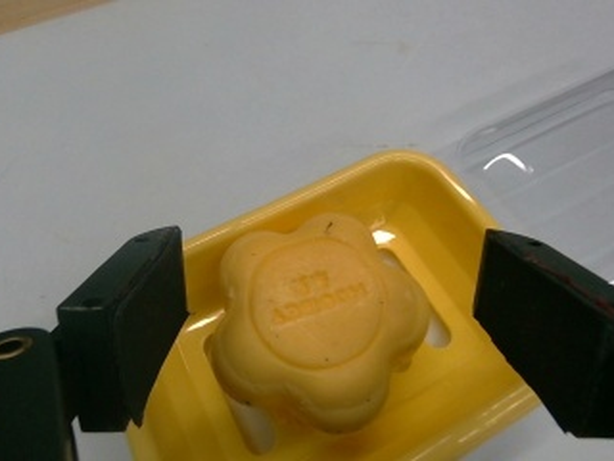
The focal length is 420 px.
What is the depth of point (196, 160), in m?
0.197
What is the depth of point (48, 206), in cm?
18.6
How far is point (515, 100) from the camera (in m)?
0.211
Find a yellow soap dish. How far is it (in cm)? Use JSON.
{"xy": [461, 394], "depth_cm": 13.5}
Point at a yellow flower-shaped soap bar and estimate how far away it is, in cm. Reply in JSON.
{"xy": [321, 329], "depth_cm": 11.1}
